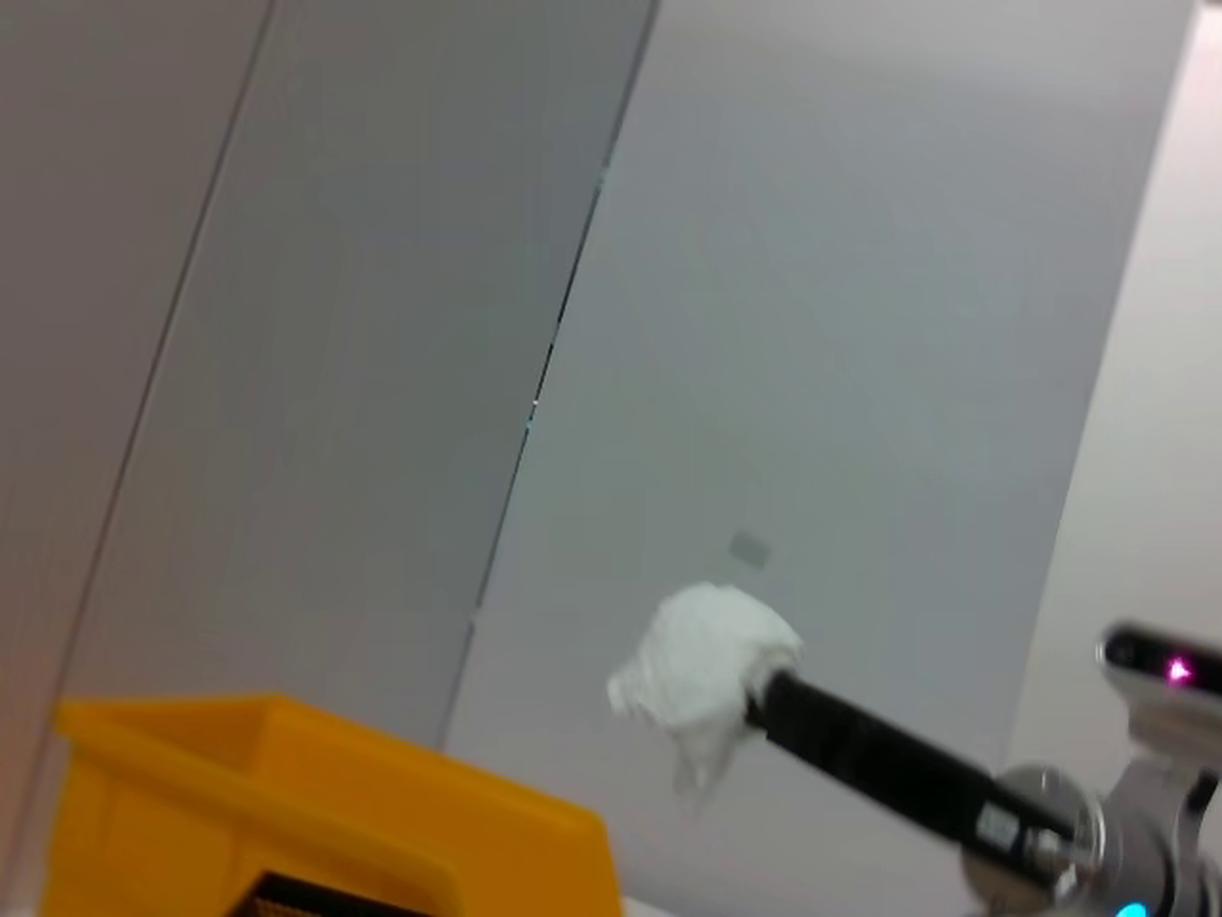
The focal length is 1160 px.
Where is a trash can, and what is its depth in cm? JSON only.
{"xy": [308, 812], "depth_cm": 40.3}
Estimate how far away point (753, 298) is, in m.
0.892
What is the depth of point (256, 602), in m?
0.657
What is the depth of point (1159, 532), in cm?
87.6
